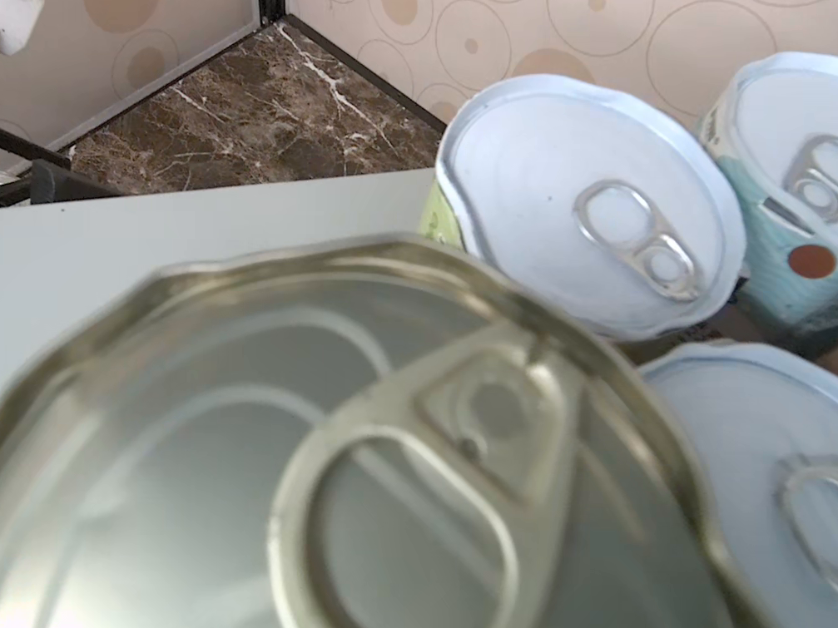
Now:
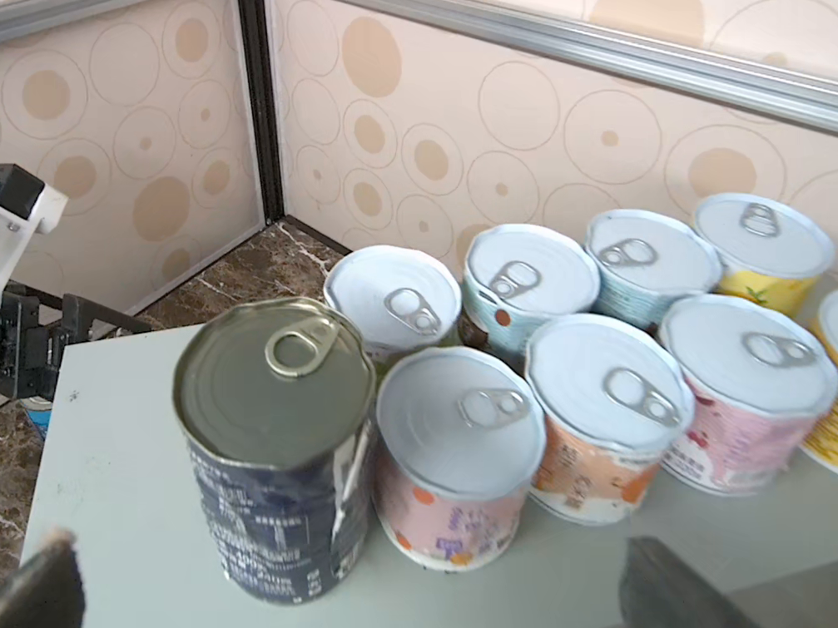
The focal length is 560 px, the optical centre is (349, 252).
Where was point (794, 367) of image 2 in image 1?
out of view
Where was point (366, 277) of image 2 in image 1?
[525, 146]
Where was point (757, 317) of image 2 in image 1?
out of view
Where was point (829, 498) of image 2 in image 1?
out of view
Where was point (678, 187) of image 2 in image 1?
out of view
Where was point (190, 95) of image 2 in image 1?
out of view
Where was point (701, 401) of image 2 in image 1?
out of view
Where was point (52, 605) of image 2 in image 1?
on the gripper
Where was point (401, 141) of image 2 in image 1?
out of view
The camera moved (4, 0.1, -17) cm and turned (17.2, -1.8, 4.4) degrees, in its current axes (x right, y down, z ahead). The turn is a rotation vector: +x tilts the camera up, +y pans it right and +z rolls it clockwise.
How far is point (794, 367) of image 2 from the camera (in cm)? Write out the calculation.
Match in image 1: out of view, so can't triangulate
Depth ≈ 26.6 cm
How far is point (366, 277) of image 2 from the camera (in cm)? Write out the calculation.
Match in image 1: (525, 146)
Lens distortion: small
Without the rotation = (525, 146) rotated by (-17.2, 1.8, -4.4) degrees = (540, 301)
Disparity in x = 540 − 366 = 174 px
Pixels from centre = 540 − 349 = 191 px
Depth = (focal length × move right − pixels from centre × move ahead) ÷ disparity = (560 × 4 − 191 × (-17)) ÷ 174 = (2240 − (-3247)) ÷ 174 = 5487 ÷ 174 = 31.5 cm
